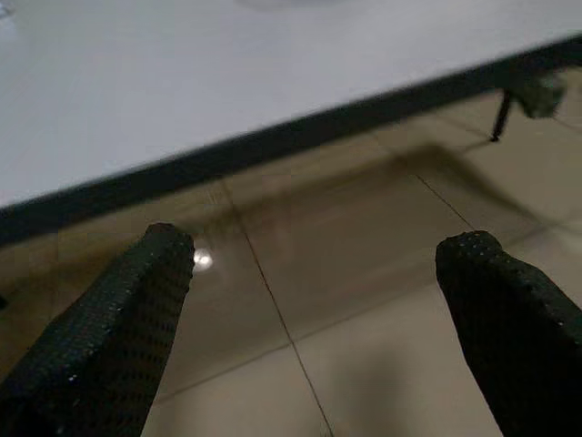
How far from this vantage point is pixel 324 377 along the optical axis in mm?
777

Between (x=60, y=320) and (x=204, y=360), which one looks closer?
(x=60, y=320)

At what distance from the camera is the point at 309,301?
2.922ft

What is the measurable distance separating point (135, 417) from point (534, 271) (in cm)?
8.3

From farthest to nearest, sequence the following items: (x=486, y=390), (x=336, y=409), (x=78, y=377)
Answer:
(x=336, y=409) > (x=486, y=390) > (x=78, y=377)

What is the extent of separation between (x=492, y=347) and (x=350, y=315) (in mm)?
808

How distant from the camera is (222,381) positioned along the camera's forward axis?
2.630ft

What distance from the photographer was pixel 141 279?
0.069 metres

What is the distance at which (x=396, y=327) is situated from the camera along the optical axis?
2.687 ft

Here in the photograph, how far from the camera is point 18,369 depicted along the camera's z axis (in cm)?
5.5

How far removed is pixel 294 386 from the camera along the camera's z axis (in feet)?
2.541

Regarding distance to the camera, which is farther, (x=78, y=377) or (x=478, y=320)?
(x=478, y=320)

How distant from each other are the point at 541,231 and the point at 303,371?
69.4 centimetres

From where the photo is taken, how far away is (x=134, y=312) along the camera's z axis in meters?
0.066

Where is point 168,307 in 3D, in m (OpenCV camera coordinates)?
(-0.027, 0.020, 0.082)

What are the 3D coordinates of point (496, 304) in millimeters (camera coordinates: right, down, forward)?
(42, 18, 74)

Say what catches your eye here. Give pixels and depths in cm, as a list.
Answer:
- tiled floor [364, 301]: 87.0 cm
